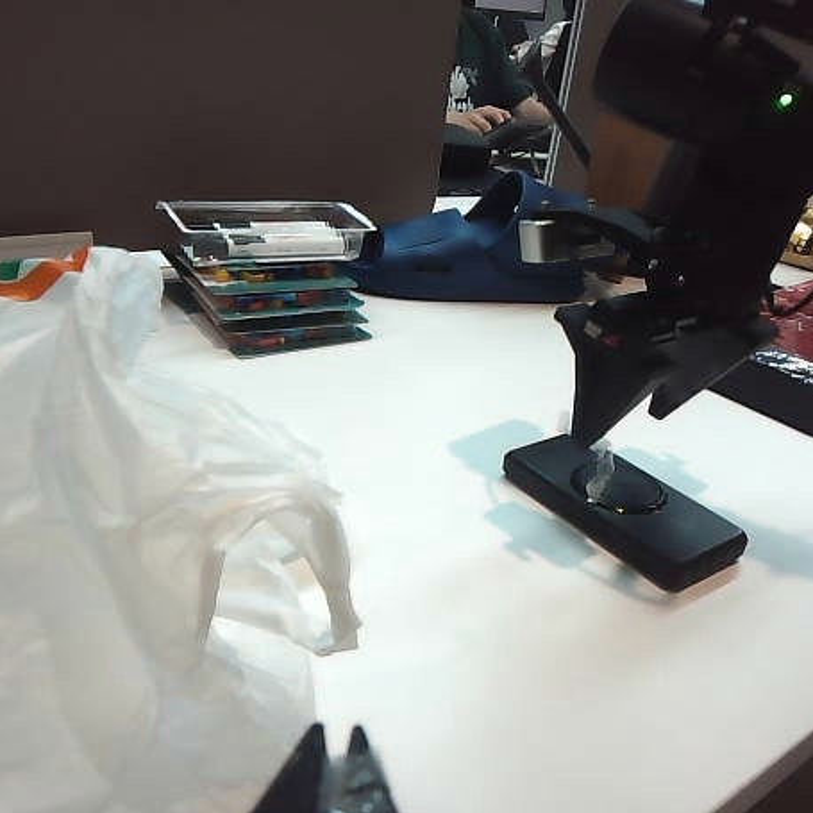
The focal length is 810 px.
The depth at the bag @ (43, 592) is 25.7 cm.
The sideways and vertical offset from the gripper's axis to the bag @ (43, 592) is 10.9 cm to the left and 9.0 cm down.
